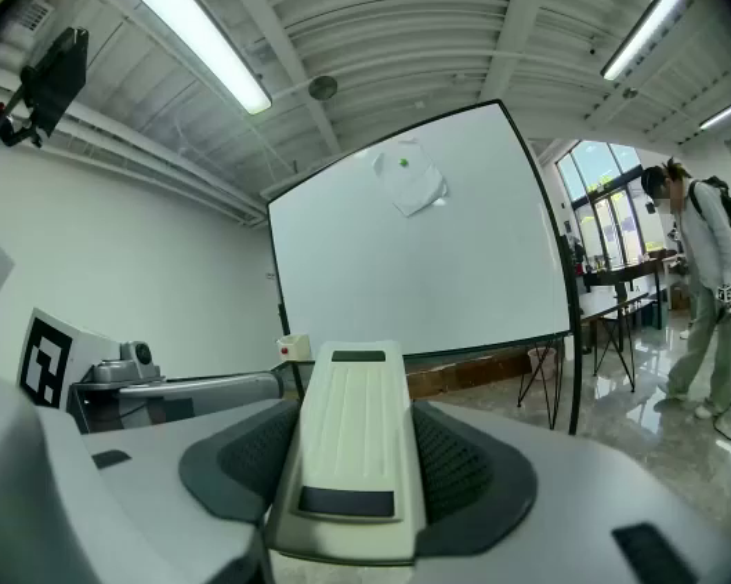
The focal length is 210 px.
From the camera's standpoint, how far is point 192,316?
177.5cm

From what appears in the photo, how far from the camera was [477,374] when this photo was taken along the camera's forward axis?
74.13 inches

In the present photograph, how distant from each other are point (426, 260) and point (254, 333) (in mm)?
2606

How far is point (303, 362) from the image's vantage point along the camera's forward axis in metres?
0.962

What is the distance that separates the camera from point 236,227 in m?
2.572

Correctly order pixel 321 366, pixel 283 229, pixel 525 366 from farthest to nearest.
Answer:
1. pixel 525 366
2. pixel 283 229
3. pixel 321 366

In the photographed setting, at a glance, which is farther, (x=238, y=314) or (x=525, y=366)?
(x=238, y=314)

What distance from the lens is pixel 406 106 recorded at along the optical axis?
5.789 ft

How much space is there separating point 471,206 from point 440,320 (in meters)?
0.424

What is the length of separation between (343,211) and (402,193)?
26.5 cm

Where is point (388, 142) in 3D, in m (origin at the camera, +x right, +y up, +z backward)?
(0.104, 0.622, -0.771)

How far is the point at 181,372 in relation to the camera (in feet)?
4.986

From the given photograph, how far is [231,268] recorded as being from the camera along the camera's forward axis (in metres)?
2.391

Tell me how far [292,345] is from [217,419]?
2.984 feet

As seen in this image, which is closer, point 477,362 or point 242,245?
point 477,362

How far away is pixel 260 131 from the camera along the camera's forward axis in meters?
1.658

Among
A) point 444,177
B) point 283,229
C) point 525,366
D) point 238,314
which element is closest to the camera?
point 444,177

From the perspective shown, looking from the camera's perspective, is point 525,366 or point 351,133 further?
point 351,133

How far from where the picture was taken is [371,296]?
0.842 metres

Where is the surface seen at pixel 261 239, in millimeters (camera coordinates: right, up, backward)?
(-1635, 843, -3052)

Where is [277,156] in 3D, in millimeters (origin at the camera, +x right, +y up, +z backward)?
(-938, 1477, -1936)

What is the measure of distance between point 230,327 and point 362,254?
2.196m

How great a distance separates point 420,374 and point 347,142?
262.7cm
